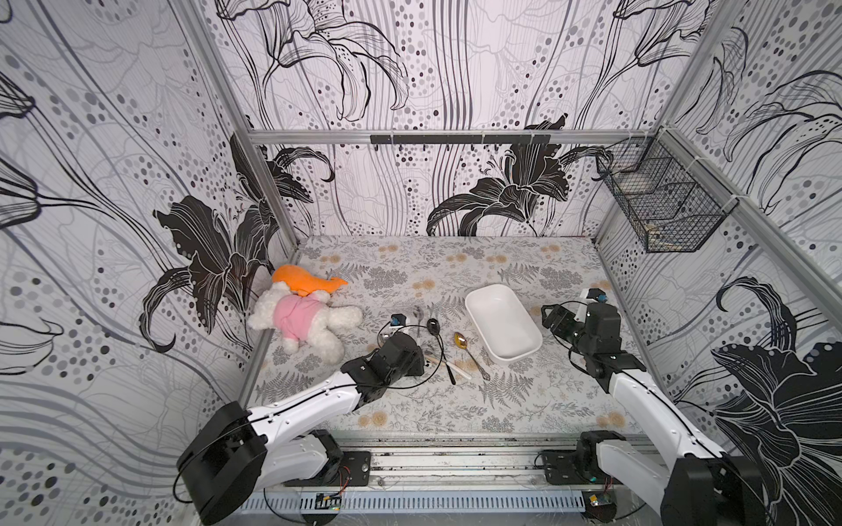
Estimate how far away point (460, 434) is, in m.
0.82
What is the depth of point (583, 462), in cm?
67.2
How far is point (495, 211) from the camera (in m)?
1.18
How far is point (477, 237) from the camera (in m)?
1.25
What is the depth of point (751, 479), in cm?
39.6
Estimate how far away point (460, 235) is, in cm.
126.3
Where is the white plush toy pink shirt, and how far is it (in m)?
(297, 306), 0.936 m
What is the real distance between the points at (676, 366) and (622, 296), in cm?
29.8
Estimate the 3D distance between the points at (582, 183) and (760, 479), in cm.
90.2
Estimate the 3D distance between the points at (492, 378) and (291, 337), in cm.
57.9
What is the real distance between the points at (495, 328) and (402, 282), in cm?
35.4
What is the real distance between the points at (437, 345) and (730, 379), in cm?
70.0
